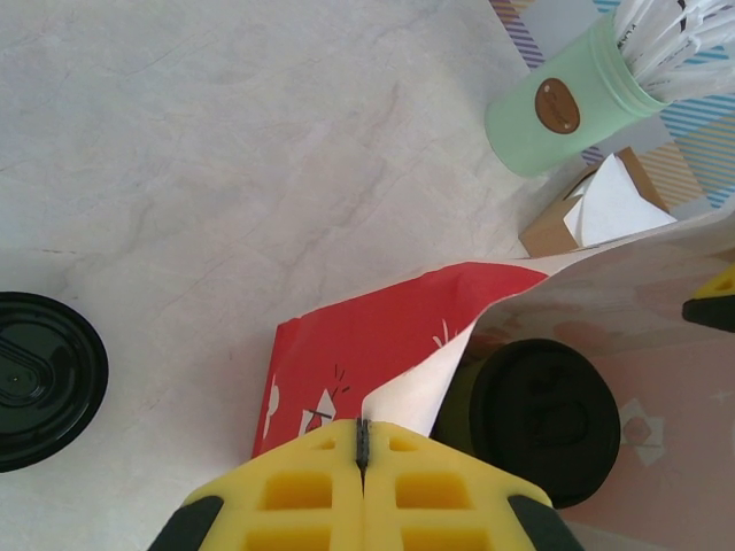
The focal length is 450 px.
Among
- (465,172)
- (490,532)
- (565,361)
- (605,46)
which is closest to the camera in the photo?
(490,532)

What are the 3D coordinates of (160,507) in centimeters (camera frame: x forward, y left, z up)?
(27.5, 12.4, -14.2)

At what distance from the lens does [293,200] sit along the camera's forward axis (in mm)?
374

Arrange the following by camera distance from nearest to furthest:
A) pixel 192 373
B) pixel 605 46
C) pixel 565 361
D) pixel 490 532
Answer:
1. pixel 490 532
2. pixel 565 361
3. pixel 192 373
4. pixel 605 46

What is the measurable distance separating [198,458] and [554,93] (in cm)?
45.2

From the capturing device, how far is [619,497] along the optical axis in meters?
0.228

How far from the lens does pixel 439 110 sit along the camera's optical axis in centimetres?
49.1

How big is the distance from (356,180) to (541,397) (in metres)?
0.251

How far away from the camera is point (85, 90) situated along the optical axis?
313mm

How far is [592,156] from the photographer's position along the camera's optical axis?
63.0 centimetres

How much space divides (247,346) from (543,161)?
1.253 ft

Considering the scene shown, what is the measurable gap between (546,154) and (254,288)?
352mm

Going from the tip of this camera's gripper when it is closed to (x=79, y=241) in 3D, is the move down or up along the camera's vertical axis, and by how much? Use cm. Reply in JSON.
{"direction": "up", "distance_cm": 5.8}

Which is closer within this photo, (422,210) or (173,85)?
(173,85)

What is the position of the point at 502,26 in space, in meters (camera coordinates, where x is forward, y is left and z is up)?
(0.594, -0.188, 0.333)

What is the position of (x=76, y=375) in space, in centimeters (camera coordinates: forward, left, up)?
(25.3, 16.1, -5.6)

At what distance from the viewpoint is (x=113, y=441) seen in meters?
0.272

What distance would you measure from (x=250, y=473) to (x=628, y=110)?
18.62 inches

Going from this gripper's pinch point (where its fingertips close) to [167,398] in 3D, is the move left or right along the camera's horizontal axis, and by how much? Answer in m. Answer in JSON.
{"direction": "left", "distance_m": 0.127}

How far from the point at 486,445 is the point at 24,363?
10.04 inches

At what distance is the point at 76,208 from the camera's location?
0.293m

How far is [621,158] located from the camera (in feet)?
1.884

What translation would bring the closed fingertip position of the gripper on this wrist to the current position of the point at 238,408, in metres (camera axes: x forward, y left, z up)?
(0.220, 0.086, -0.056)

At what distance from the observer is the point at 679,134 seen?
1.935ft

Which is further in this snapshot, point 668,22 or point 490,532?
point 668,22

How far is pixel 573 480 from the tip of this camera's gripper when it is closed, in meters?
0.181

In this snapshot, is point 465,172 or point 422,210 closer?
point 422,210
